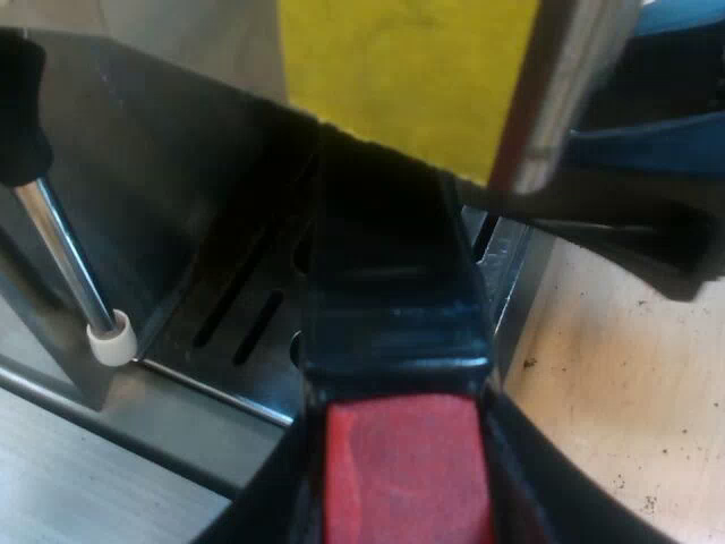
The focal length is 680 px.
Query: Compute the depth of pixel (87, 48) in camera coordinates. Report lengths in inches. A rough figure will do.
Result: 7 in
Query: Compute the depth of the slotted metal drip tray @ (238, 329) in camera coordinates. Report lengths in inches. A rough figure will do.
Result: 10 in
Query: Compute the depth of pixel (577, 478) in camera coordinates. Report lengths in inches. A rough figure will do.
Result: 3 in
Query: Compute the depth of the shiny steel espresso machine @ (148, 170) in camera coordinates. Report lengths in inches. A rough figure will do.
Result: 9 in
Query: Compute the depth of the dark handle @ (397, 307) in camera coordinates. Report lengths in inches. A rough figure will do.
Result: 4 in
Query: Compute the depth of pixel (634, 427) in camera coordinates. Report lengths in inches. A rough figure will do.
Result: 12 in
